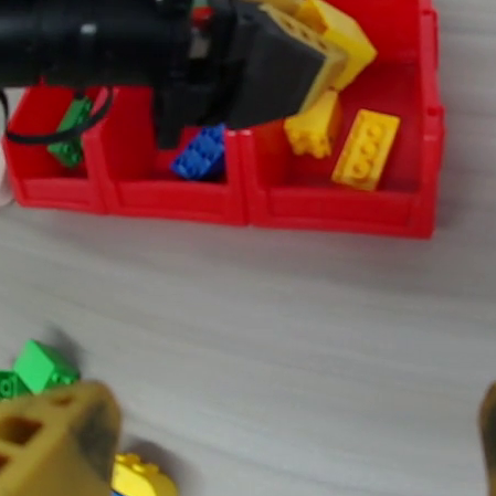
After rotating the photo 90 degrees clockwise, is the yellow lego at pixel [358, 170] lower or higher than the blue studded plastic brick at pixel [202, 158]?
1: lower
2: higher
1: lower

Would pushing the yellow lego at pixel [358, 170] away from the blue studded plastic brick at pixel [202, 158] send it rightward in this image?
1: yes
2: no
1: yes

